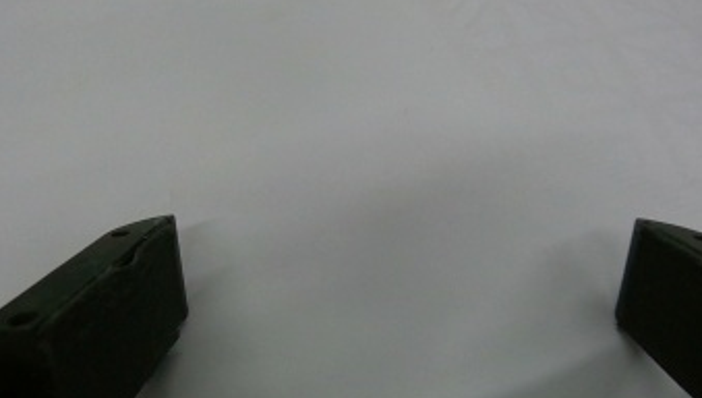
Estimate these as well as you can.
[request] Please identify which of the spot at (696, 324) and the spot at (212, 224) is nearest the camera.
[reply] the spot at (696, 324)
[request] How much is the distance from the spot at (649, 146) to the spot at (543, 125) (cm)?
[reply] 3 cm
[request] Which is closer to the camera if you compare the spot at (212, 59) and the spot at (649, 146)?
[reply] the spot at (649, 146)
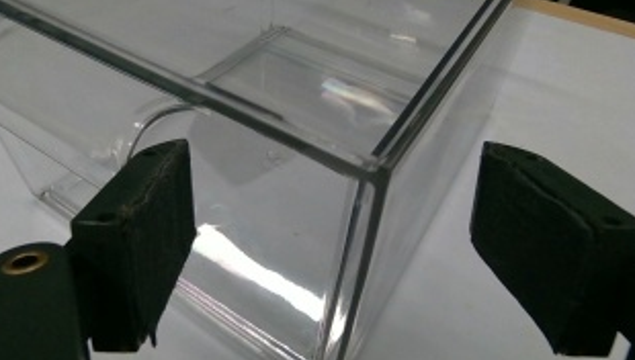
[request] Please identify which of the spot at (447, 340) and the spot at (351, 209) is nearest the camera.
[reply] the spot at (351, 209)
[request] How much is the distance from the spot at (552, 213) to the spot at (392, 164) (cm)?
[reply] 3 cm
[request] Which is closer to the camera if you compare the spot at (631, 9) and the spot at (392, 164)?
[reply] the spot at (392, 164)
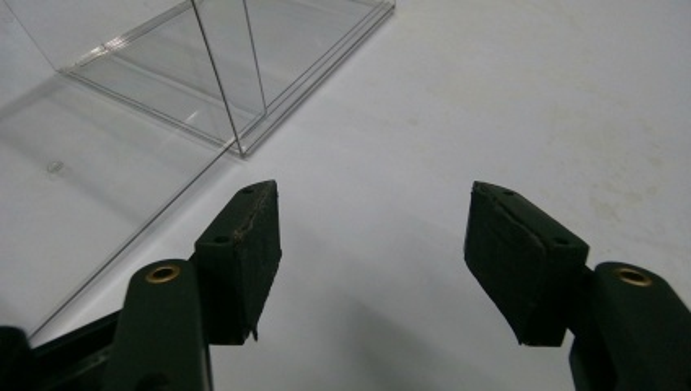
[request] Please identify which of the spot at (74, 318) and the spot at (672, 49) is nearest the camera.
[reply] the spot at (74, 318)
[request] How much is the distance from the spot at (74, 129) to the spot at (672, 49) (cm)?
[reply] 40 cm
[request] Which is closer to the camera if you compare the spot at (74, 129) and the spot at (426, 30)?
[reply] the spot at (74, 129)
